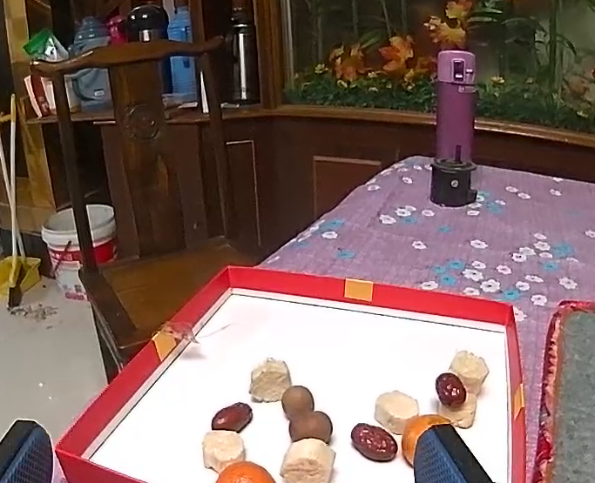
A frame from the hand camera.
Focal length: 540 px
Q: distance from camera to the purple bottle at (454, 107), in cm? Reply in plain English.
A: The camera is 81 cm from the purple bottle at (454, 107).
Q: Distance of the red box lid at (101, 417) from camera < 15 cm?
A: no
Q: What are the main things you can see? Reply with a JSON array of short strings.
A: ["red-rimmed tray with a white base", "oranges", "dark red dates", "round brown fruits", "pale chunky pieces", "purple bottle", "black cylindrical object", "table with a floral cloth", "wooden chair", "white and red bucket", "broom", "flasks", "orange leaves and green plants"]
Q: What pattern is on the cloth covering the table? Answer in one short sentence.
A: It has small white and blue flowers on a purple background.
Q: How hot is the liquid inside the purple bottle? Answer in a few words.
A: Can't tell from the photo.
